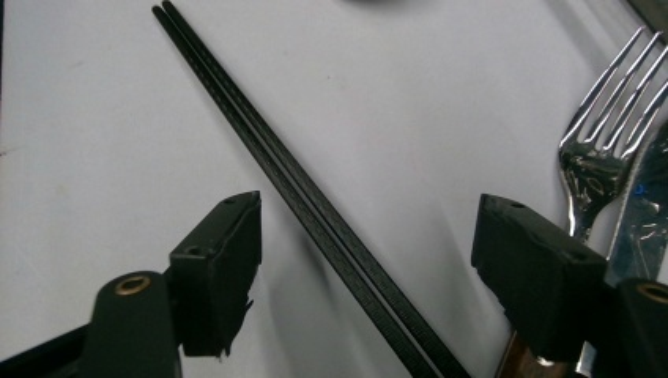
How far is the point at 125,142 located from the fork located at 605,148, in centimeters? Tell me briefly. roughly 17.6 cm
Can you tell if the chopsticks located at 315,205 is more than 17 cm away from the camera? no
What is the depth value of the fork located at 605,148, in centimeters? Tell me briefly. Roughly 12.0 cm from the viewpoint.
